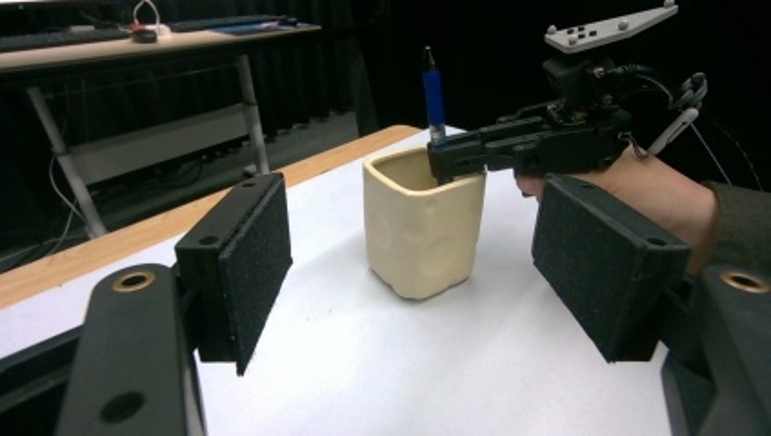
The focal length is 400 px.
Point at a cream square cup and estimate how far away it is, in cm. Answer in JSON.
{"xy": [420, 213], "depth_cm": 28.7}
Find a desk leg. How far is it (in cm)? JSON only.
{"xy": [95, 227], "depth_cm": 148.9}
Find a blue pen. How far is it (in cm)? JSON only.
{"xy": [431, 80], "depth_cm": 28.0}
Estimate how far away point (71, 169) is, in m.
1.367
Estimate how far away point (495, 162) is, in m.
0.286
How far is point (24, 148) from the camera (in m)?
1.384
